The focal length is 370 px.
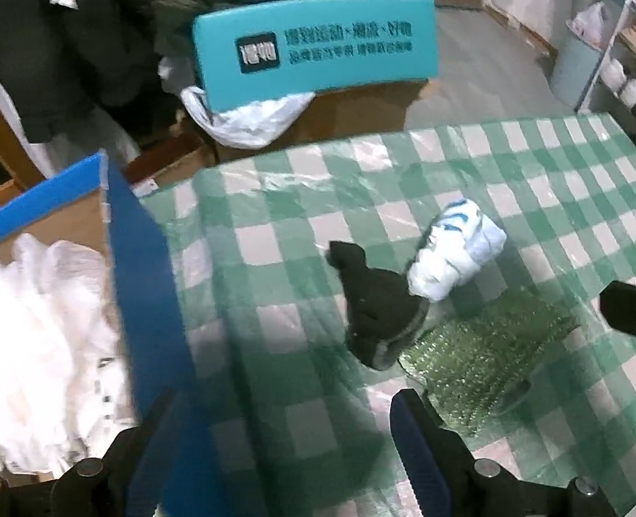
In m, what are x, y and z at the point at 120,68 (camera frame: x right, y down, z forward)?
(-0.267, -0.275, 0.416)

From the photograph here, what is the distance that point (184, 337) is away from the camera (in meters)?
0.24

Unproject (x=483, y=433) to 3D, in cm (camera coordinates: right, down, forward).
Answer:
(12.0, 11.9, 22.1)

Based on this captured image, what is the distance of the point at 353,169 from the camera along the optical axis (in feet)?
1.05

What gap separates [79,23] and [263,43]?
0.862ft

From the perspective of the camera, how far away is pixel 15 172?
551 millimetres

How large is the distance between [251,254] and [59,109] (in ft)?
1.29

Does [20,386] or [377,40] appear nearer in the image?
[20,386]

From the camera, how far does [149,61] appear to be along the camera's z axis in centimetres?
44.9

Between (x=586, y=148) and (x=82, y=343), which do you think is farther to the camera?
(x=586, y=148)

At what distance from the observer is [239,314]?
24.2 cm

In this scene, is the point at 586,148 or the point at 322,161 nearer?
the point at 322,161

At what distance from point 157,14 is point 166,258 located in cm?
33.7

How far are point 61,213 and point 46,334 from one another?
0.331ft

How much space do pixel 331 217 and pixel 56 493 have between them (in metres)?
0.27

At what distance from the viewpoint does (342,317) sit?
0.848 feet

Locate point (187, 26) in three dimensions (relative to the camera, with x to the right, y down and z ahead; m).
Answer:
(-0.150, -0.288, 0.366)

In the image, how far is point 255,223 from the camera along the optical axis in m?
0.29

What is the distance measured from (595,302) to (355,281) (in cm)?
24.6

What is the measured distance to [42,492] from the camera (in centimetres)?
5.5

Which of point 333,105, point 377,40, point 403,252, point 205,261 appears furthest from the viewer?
point 333,105

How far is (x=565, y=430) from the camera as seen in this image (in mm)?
217

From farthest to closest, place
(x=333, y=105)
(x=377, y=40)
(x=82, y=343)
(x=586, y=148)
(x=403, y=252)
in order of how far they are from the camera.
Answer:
(x=333, y=105)
(x=377, y=40)
(x=586, y=148)
(x=403, y=252)
(x=82, y=343)
